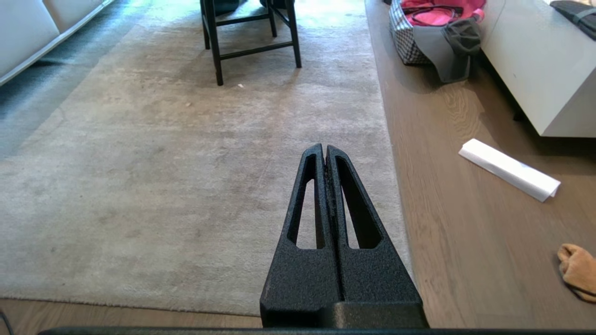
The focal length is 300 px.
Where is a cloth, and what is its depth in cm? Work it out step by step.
Pixel: (578, 262)
Opposite edges: (576, 245), (576, 294)
Span in pixels = 294 - 245 = 49 px
True span ≈ 12.3 cm
Distance from the camera = focal length · true span / span in pixels = 300 · 12.3 / 49 = 75.3 cm
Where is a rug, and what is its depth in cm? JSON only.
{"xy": [150, 155], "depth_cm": 111.0}
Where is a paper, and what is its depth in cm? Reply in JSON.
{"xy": [526, 178], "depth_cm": 97.0}
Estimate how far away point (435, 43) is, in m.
1.257
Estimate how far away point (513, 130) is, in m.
1.174
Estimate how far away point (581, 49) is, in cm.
84.5
